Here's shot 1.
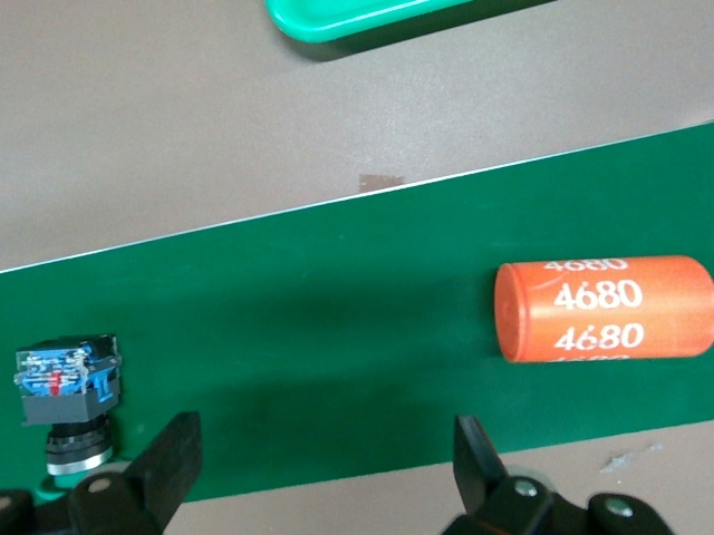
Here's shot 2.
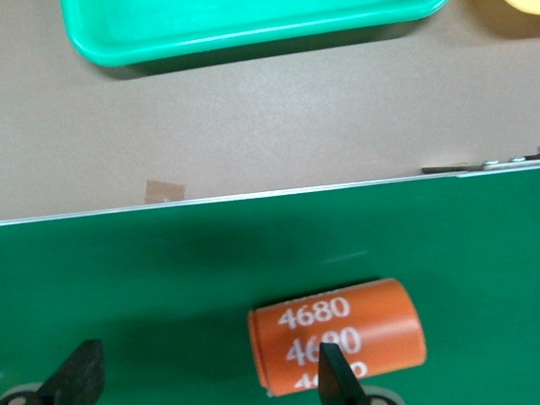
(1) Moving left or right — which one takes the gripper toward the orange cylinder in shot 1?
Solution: right
